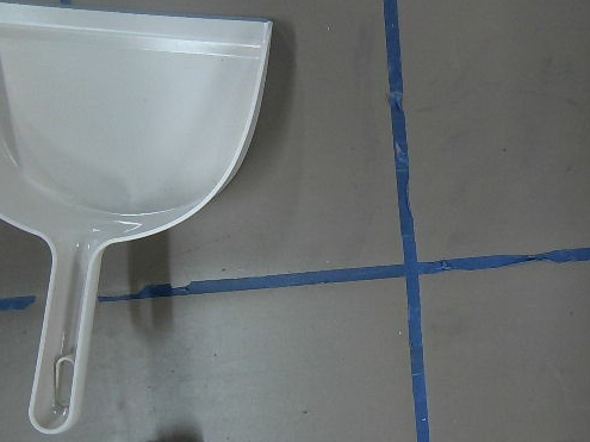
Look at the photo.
Input: i need the depth for the white dustpan
[cm] Answer in JSON.
Output: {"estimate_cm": 42.4}
Input: Measure longest side of the handle. [cm] Answer in JSON.
Output: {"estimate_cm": 12.7}
Input: The handle: how wide in cm? Answer in JSON.
Output: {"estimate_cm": 3.0}
Input: What's the z-distance of the handle from the camera in cm? Answer in JSON.
Output: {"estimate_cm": 37.4}
